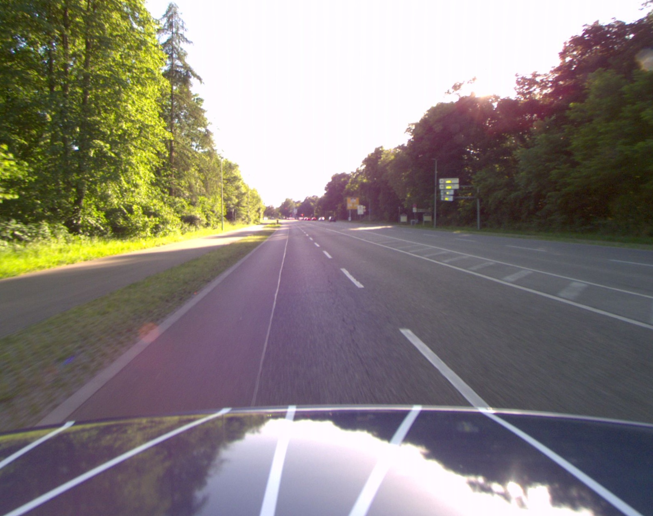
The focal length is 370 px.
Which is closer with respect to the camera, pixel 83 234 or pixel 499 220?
pixel 83 234

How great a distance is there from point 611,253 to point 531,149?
2012 centimetres

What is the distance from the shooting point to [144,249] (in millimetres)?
18558

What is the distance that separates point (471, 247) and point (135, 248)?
16716 mm

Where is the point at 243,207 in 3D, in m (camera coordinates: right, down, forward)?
(-15.47, -9.23, 66.21)

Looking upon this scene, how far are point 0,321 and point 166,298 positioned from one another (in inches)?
109

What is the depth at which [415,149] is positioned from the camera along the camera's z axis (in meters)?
48.3

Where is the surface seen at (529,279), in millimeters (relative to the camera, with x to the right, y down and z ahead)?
(4976, 471, 9848)

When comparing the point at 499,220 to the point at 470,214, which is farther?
the point at 470,214

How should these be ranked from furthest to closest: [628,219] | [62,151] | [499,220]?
[499,220] > [628,219] > [62,151]

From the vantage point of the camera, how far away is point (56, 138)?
46.4ft

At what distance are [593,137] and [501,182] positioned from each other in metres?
11.9

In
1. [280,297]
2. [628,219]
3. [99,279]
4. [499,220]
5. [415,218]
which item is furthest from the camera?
[415,218]

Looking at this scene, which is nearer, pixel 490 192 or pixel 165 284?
pixel 165 284

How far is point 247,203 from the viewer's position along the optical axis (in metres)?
71.2

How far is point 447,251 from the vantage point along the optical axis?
54.9 feet

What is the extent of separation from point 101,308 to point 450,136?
44705mm

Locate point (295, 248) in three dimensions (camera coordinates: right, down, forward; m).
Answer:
(-1.77, -0.55, 20.01)

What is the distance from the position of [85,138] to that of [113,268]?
21.4 feet

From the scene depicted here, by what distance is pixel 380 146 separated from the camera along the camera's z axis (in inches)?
3103

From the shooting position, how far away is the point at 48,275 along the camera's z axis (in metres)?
10.5

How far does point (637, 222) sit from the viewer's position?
22.0 meters

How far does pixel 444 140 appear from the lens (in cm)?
4466
